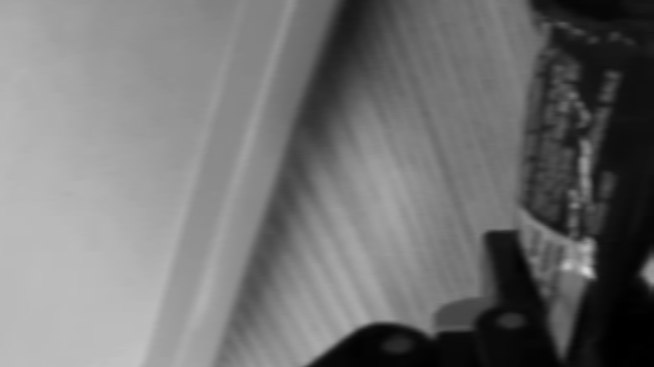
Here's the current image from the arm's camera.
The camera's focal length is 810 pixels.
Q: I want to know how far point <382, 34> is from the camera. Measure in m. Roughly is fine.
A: 0.18
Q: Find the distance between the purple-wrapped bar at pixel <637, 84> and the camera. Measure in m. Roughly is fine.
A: 0.11
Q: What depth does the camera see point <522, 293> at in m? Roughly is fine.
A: 0.14
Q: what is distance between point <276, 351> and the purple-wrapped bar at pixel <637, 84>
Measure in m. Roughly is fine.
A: 0.14
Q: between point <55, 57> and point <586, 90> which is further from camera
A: point <55, 57>
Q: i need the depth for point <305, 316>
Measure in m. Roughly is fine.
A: 0.22
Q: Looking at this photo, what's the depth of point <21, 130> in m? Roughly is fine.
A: 0.21
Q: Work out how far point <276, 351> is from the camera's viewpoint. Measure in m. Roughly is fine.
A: 0.23
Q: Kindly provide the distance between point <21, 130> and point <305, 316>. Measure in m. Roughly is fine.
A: 0.09
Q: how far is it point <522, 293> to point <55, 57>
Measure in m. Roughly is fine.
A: 0.13
